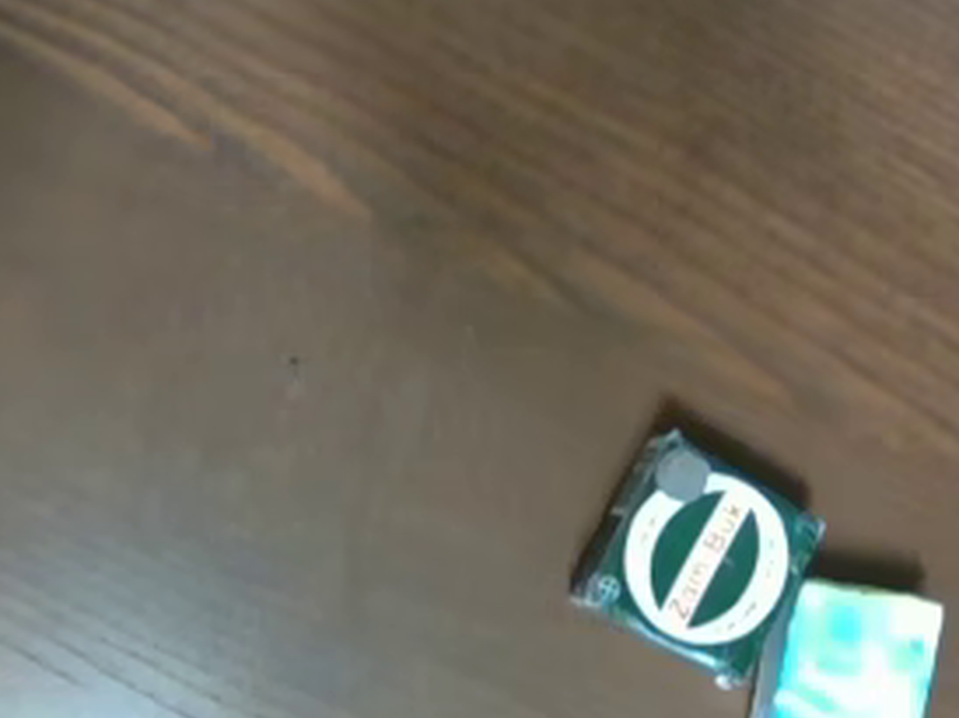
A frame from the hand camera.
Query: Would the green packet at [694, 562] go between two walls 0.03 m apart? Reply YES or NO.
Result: NO.
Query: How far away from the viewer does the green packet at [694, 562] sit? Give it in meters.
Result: 0.377 m from the camera.
